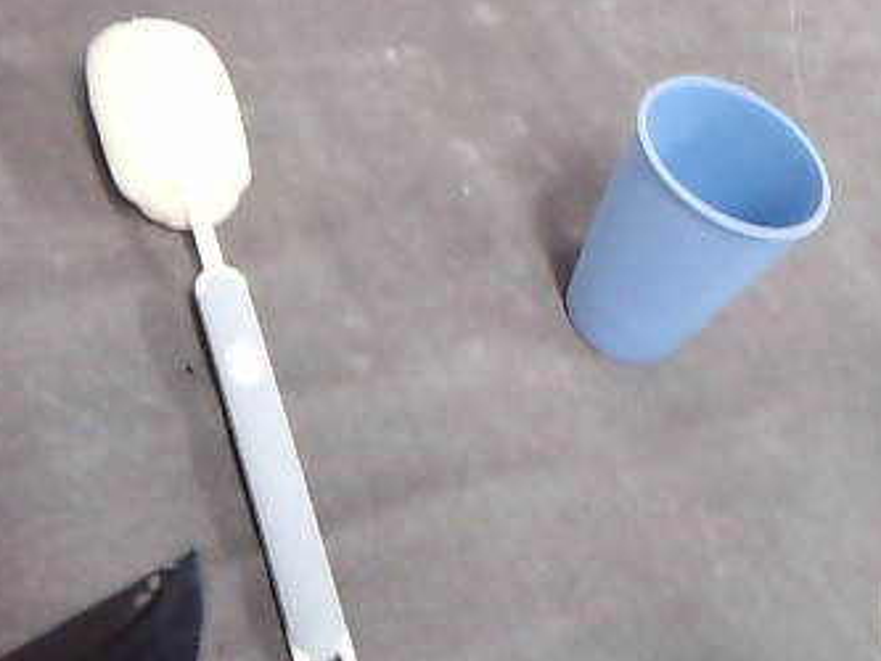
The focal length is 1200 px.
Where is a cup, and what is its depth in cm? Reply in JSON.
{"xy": [699, 215], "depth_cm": 42.8}
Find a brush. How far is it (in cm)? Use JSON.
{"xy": [231, 374], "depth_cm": 43.0}
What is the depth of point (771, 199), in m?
0.483
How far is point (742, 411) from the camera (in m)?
0.541
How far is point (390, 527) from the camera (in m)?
0.439
